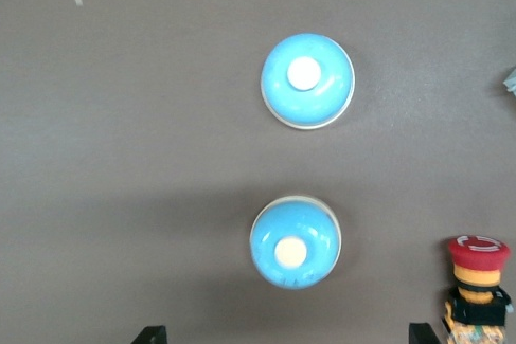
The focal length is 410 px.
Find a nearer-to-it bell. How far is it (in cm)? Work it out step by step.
Location: (297, 242)
Opposite edges: (250, 241), (340, 241)
Size in the image = 340 - 250 = 90 px
Physical size ≈ 5.9 cm
Distance from the camera = focal length * physical size / size in the image = 410 * 5.9 / 90 = 26.9 cm
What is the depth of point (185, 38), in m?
0.289
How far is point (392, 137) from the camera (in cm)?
28.7
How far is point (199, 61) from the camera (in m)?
0.290
